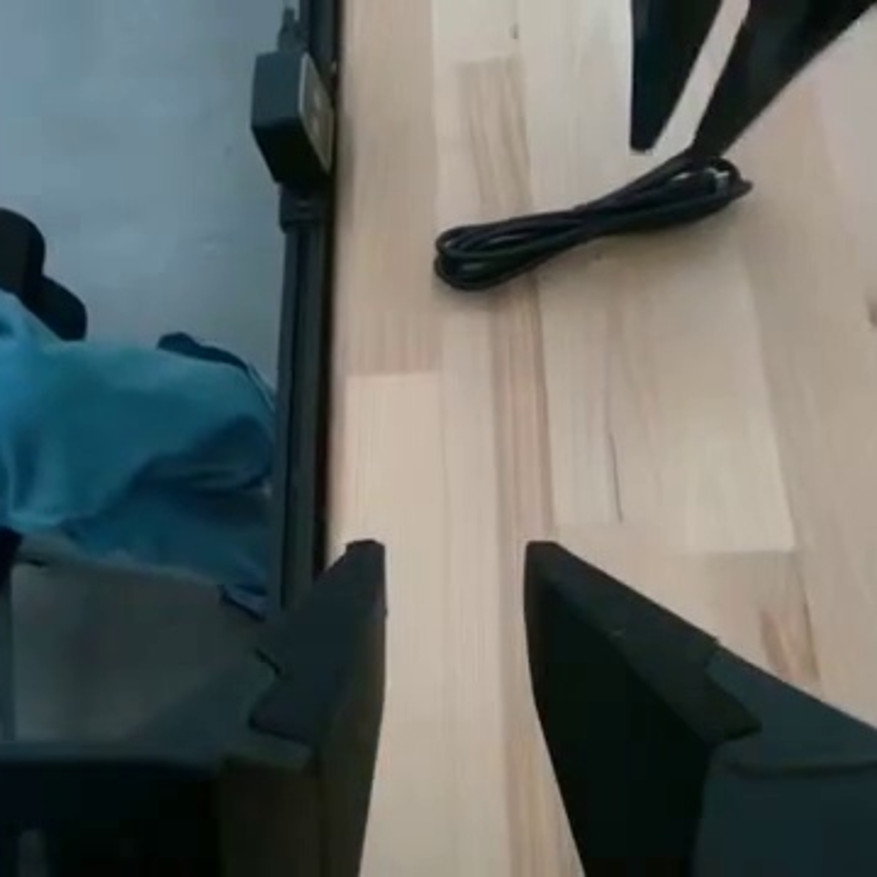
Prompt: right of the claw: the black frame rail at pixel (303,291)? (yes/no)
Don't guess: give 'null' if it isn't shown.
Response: no

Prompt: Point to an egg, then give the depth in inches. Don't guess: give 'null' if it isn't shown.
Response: null

